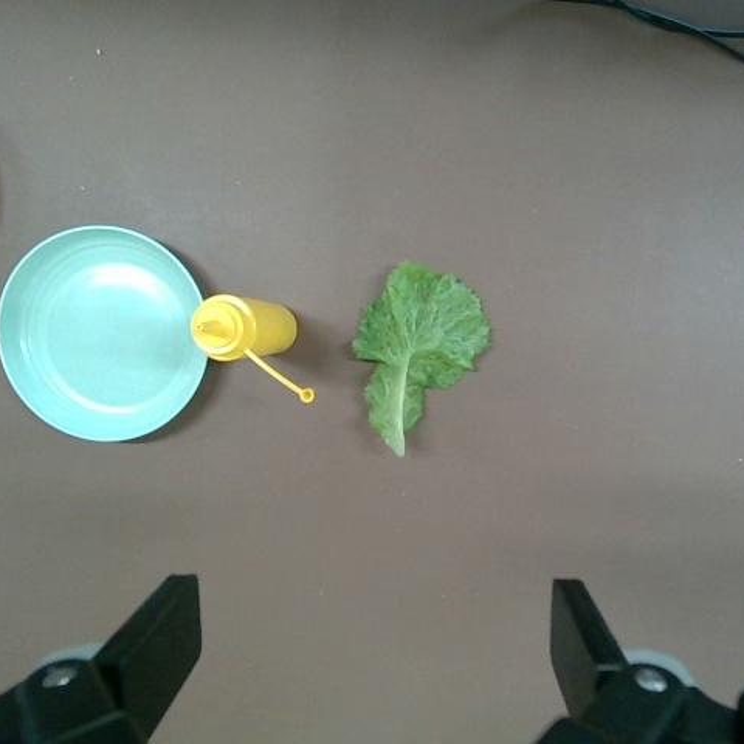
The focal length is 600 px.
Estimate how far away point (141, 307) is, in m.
0.565
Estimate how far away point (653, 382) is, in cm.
57.1
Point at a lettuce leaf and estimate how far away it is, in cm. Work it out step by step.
Pixel: (425, 329)
Edge pixels: (366, 400), (461, 284)
Size in pixels = sqrt((461 - 366)^2 + (400 - 284)^2) = 150 px
True size: about 13.9 cm
Distance = focal length * true size / size in pixels = 600 * 13.9 / 150 = 55.6 cm
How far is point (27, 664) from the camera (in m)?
0.603
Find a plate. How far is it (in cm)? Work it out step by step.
Pixel: (101, 357)
Edge pixels: (101, 227), (101, 440)
Size in pixels = 440 - 227 = 213 px
True size: about 19.9 cm
Distance = focal length * true size / size in pixels = 600 * 19.9 / 213 = 56.1 cm
